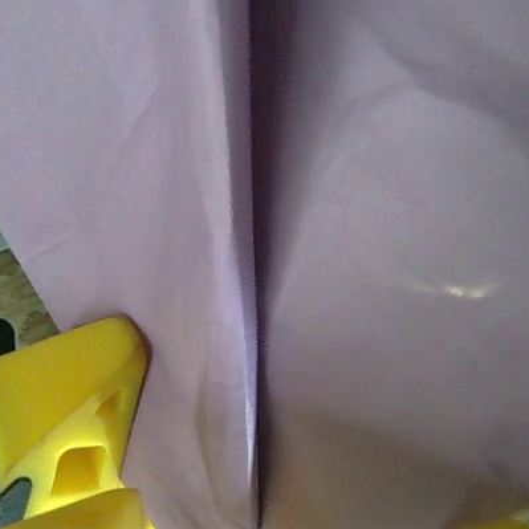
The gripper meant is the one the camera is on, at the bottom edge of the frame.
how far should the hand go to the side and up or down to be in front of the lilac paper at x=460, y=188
0.023 m right, 0.060 m up
